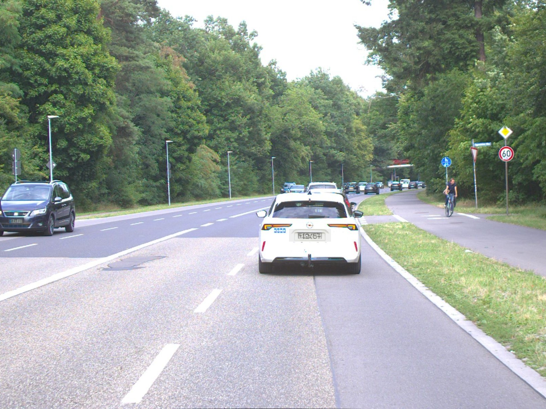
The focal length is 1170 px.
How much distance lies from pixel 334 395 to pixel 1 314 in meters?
6.36

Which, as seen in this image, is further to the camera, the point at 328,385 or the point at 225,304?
the point at 225,304

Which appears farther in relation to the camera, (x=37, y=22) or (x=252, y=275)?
(x=37, y=22)

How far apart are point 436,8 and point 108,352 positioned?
62.0 metres

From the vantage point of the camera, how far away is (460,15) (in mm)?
69333

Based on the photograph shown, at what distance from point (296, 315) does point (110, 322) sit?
222 cm

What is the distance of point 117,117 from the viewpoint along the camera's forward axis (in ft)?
248

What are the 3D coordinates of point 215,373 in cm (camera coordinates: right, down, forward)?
(-47, 136, 945)

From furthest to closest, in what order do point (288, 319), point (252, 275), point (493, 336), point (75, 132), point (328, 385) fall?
1. point (75, 132)
2. point (252, 275)
3. point (288, 319)
4. point (493, 336)
5. point (328, 385)

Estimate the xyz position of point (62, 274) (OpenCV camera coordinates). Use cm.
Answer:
(-366, 121, 2026)

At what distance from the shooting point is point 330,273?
20531 millimetres

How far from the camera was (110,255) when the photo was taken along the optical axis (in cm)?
2605

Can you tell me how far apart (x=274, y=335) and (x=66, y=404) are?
3994 millimetres

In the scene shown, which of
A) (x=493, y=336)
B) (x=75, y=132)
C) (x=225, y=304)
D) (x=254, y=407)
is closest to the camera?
(x=254, y=407)

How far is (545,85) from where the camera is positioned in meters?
41.9

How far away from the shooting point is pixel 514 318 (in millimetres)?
13356

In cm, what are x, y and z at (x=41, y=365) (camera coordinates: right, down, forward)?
(-195, 135, 985)

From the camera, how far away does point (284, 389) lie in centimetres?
877

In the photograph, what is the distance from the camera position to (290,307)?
583 inches

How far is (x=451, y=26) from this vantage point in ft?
227

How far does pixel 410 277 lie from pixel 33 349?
398 inches

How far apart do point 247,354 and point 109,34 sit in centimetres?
6186

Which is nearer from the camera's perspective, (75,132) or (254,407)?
(254,407)
